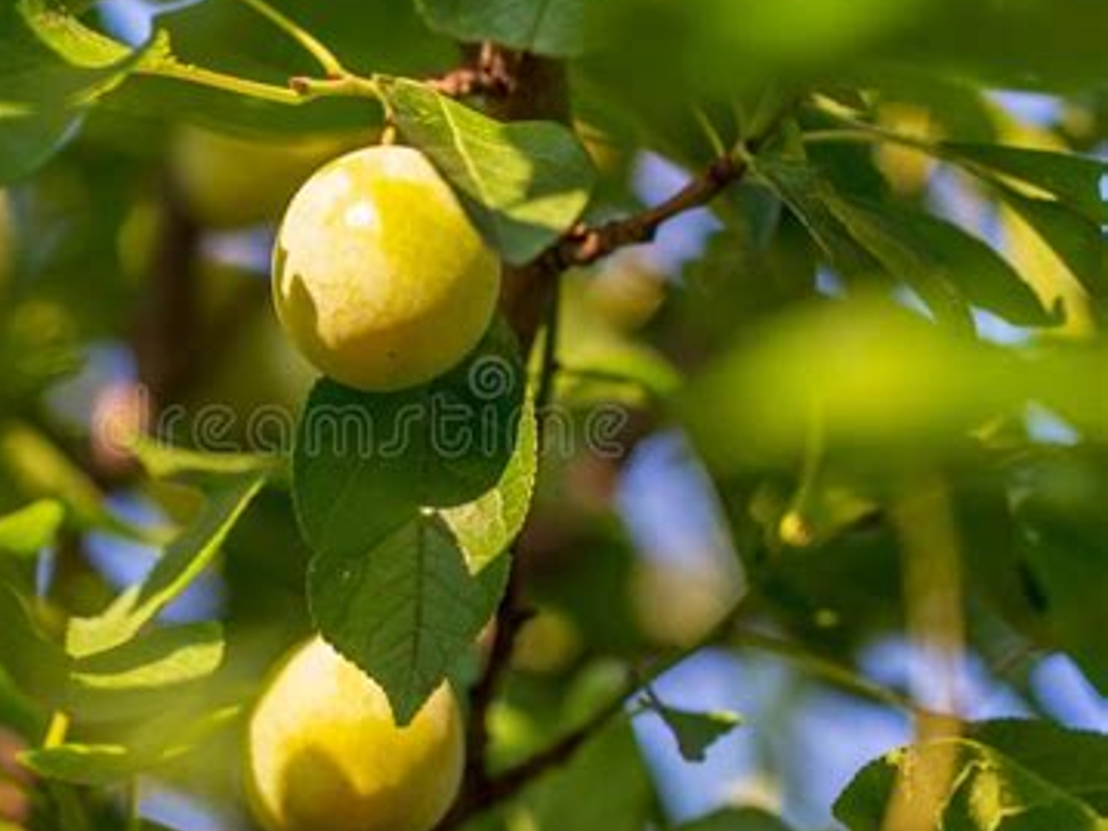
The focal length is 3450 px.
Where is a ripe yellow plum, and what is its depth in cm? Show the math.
Location: (381, 270)
Edge pixels: (350, 152), (412, 384)
Span in the image = √((412 − 350)² + (384 − 152)²) = 240 px
Real span ≈ 3.4 cm
Depth = focal length × real span / span in the image = 3450 × 3.4 / 240 = 48.9 cm
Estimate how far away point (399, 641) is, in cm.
49.6
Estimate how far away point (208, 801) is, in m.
0.69
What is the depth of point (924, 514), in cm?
63.1
